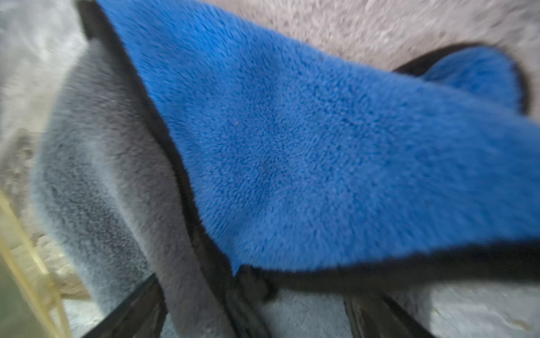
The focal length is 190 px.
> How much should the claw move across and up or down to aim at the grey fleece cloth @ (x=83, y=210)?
left: 78 mm and up: 35 mm
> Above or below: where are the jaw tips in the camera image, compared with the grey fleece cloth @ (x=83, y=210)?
below
